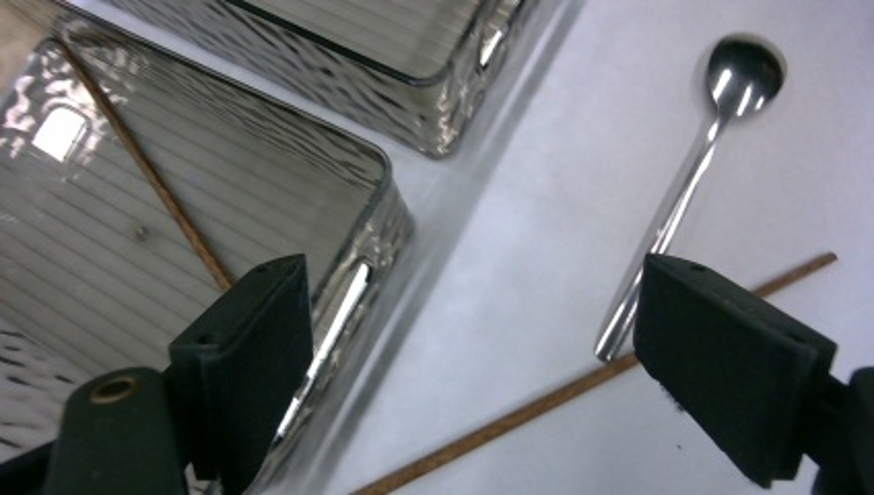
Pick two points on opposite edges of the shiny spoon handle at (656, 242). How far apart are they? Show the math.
Actual size ≈ 13.0 cm
Edges: (602, 357), (712, 124)
Size in the image = √((712 − 602)² + (357 − 124)²) = 258 px
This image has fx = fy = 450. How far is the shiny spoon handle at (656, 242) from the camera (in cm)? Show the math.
Distance = focal length × actual size ÷ size in the image = 450 × 13.0 ÷ 258 = 22.7 cm
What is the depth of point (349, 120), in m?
0.242
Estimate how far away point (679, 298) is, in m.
0.083
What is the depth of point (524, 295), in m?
0.217
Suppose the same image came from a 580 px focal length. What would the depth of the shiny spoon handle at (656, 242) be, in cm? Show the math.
Distance = focal length × actual size ÷ size in the image = 580 × 13.0 ÷ 258 = 29.2 cm
